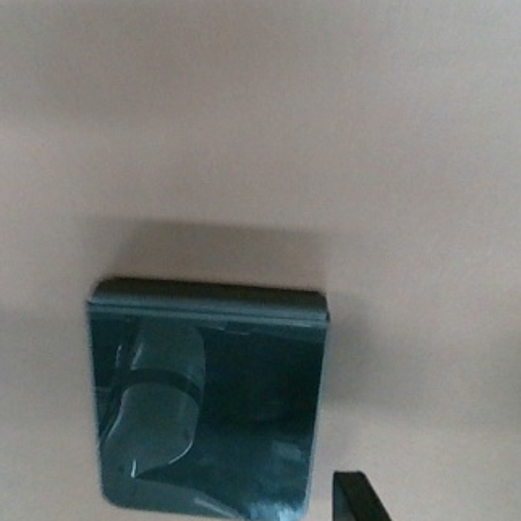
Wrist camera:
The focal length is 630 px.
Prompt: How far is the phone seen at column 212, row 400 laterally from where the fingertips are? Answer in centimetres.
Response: 1.8 cm right

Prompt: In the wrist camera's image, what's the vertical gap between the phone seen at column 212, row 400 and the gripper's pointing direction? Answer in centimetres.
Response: 1.2 cm up

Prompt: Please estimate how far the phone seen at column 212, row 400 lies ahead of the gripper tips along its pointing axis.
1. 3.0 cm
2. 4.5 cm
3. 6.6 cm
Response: 1

